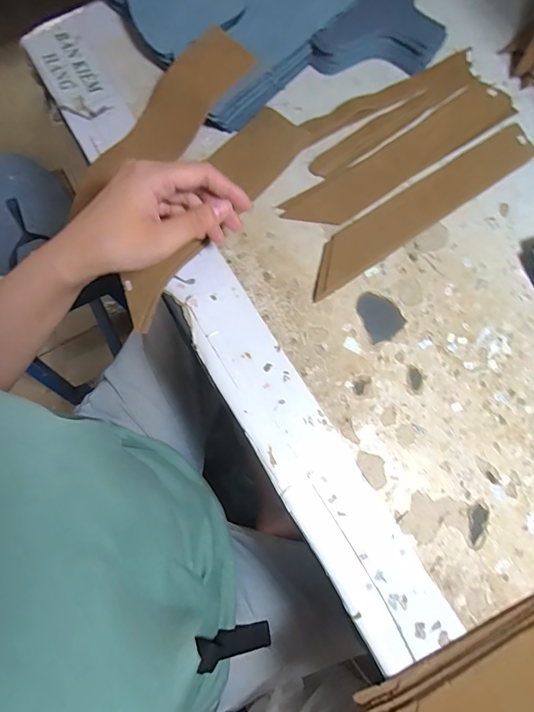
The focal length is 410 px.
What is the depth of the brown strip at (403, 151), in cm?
37.5
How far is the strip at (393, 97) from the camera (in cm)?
39.3
